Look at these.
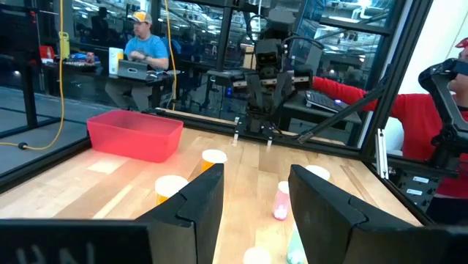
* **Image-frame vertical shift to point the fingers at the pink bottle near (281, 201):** Down.
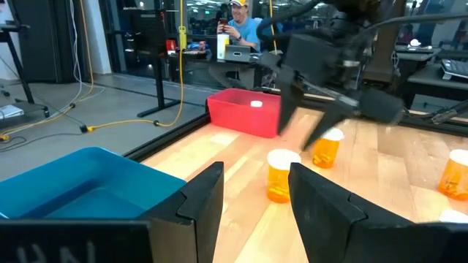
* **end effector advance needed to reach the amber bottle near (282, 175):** 18 centimeters.
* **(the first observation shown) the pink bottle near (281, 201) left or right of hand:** Right.
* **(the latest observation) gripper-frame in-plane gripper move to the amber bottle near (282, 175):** Right 5 centimeters, down 10 centimeters.
